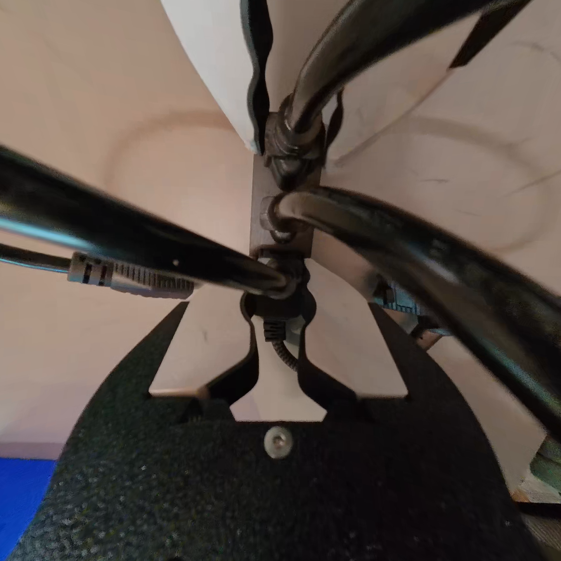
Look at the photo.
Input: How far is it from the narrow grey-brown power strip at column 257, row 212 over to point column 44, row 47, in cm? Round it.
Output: 16 centimeters
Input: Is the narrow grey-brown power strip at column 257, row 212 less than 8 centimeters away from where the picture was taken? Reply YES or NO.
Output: NO
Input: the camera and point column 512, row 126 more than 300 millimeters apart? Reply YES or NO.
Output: NO
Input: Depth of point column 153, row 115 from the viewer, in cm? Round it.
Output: 15 centimeters
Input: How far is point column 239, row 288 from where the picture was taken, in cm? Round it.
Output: 6 centimeters
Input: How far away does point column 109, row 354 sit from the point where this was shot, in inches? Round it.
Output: 8 inches
